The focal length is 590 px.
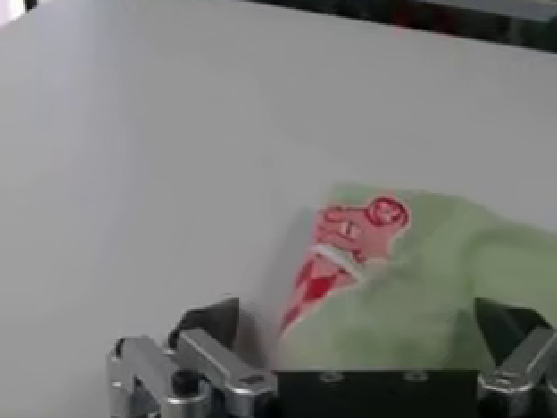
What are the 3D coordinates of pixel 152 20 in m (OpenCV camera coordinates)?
(-0.104, -0.158, 0.491)

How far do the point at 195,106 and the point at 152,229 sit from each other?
126mm

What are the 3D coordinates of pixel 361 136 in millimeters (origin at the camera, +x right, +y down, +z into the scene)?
(54, -47, 373)

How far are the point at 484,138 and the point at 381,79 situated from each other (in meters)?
0.098

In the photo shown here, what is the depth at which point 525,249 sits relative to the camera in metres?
0.293

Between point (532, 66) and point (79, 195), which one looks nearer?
point (79, 195)

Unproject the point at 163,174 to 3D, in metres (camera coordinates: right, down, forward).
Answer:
(-0.061, -0.019, 0.321)

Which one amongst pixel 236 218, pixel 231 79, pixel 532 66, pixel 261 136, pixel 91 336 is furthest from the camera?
pixel 532 66

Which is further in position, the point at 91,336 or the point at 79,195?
the point at 79,195

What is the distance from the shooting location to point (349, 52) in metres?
0.478

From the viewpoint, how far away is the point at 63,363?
0.727ft

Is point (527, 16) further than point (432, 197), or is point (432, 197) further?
point (527, 16)

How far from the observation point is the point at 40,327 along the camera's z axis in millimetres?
234

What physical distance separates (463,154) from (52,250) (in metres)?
0.245

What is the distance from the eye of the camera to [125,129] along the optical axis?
0.352m

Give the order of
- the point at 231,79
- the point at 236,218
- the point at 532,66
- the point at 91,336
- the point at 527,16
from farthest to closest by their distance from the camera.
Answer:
1. the point at 527,16
2. the point at 532,66
3. the point at 231,79
4. the point at 236,218
5. the point at 91,336

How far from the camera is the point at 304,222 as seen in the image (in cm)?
29.9

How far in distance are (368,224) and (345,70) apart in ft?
0.639

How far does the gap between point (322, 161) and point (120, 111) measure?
5.10 inches

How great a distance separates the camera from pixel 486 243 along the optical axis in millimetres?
292

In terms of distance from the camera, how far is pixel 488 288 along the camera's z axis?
27.1cm

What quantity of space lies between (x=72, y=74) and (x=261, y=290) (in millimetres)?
232

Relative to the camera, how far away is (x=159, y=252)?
0.272 m
